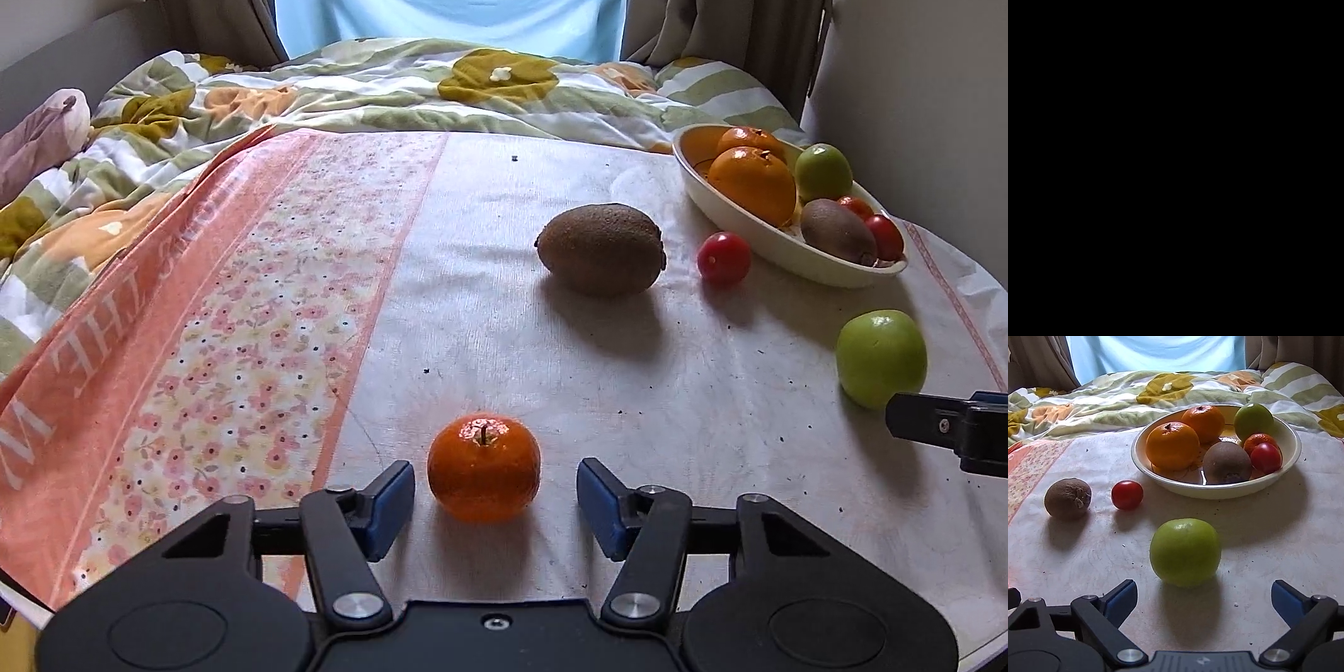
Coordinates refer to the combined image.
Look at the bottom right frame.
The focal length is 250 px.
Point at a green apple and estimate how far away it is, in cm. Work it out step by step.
Pixel: (1185, 553)
Edges: (1149, 552), (1220, 552)
Span in pixels = 1220 - 1149 = 71 px
True span ≈ 5.2 cm
Depth = focal length × true span / span in pixels = 250 × 5.2 / 71 = 18.3 cm
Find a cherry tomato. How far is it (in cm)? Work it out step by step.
Pixel: (1127, 494)
Edges: (1127, 480), (1127, 510)
Span in pixels = 510 - 480 = 30 px
True span ≈ 3.1 cm
Depth = focal length × true span / span in pixels = 250 × 3.1 / 30 = 25.8 cm
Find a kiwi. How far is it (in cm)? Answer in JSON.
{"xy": [1066, 499], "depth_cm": 23.1}
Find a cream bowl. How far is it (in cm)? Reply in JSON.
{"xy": [1216, 491], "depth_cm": 22.2}
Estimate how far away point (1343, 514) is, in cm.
23.1
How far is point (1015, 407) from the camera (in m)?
0.99
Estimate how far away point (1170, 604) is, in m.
0.18
